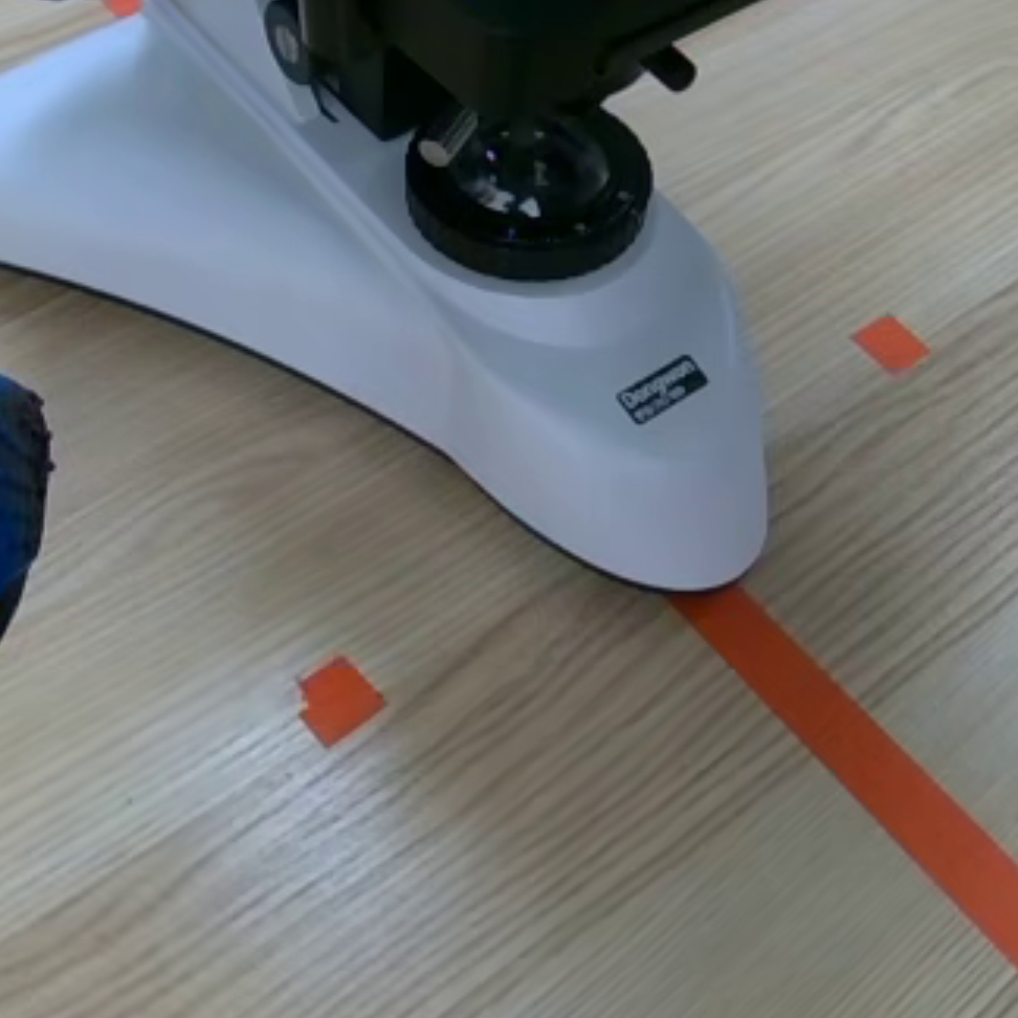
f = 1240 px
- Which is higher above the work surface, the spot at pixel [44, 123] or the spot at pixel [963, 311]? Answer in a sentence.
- Of the spot at pixel [44, 123] and the spot at pixel [963, 311], the spot at pixel [44, 123] is higher.
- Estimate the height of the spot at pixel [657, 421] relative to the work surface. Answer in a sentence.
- Measured up from the work surface, the spot at pixel [657, 421] is at 5.5 cm.
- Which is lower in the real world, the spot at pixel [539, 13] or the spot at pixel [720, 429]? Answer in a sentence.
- The one that's lower is the spot at pixel [720, 429].
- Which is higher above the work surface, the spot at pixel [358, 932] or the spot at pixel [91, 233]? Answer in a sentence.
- The one that's higher is the spot at pixel [91, 233].
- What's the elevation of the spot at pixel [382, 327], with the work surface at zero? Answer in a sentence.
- Measured up from the work surface, the spot at pixel [382, 327] is at 5.2 cm.
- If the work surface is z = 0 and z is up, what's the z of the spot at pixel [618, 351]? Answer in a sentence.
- Relative to the work surface, the height of the spot at pixel [618, 351] is 6.3 cm.
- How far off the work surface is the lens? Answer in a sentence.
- The camera is 30.0 cm above the work surface.
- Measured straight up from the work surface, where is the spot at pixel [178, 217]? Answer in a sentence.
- The spot at pixel [178, 217] is 4.9 cm above the work surface.
